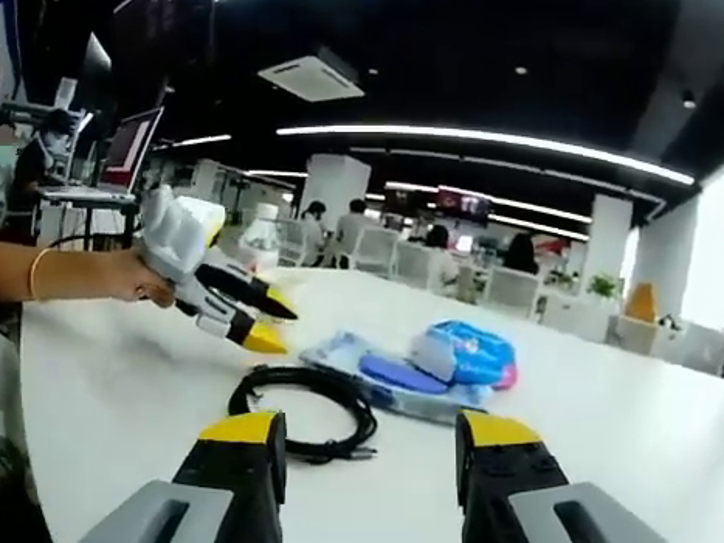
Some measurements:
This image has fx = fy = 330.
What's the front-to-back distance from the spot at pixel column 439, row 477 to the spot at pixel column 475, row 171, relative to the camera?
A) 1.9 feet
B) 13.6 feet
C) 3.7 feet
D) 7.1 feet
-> B
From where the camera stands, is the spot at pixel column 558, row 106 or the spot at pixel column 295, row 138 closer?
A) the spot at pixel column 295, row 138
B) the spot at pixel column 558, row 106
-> B
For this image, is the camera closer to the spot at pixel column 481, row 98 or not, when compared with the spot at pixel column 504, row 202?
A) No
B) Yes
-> B
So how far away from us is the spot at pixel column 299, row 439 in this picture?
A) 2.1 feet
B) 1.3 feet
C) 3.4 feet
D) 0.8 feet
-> D
